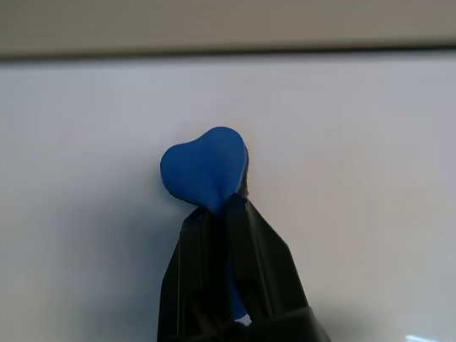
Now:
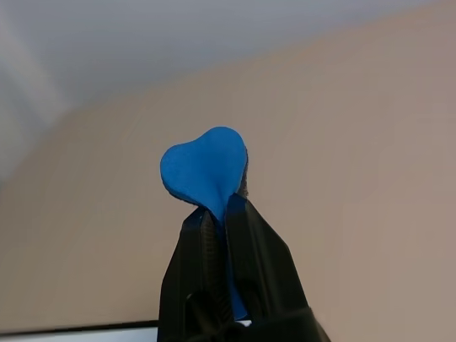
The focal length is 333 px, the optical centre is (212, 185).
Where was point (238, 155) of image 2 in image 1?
moved
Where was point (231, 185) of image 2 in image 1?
moved
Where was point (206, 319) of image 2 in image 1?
on the gripper
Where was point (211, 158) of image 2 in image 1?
moved
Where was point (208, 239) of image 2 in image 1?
on the gripper
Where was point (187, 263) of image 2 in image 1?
on the gripper
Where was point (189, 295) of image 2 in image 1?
on the gripper
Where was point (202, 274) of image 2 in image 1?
on the gripper
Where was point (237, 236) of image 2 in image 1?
on the gripper
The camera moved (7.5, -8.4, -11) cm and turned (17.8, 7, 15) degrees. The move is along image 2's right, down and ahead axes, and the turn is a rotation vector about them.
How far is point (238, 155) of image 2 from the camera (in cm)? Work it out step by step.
Match in image 1: it moved, so can't triangulate
Depth by eye: about 12.8 cm
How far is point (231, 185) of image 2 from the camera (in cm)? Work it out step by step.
Match in image 1: it moved, so can't triangulate
Depth by eye: about 12.4 cm
